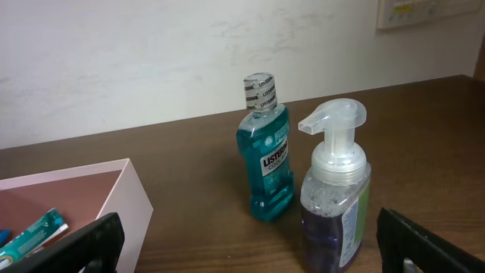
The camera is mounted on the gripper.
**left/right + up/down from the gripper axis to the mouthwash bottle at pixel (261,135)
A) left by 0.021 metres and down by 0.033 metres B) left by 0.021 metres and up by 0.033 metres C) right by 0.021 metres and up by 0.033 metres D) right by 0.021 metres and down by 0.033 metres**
D

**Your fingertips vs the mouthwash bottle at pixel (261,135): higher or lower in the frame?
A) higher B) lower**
B

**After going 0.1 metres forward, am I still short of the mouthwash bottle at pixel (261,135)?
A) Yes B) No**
A

